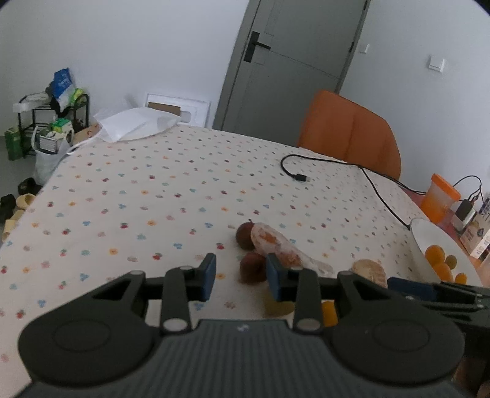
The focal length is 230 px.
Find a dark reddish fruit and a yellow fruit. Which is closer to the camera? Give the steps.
Dark reddish fruit: pixel (244, 241), depth ≈ 19.6 cm
Yellow fruit: pixel (434, 254), depth ≈ 23.8 cm
Depths: 19.6 < 23.8
Closer to the camera: dark reddish fruit
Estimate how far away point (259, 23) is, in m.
1.17
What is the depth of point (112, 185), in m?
0.22
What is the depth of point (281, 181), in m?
0.34
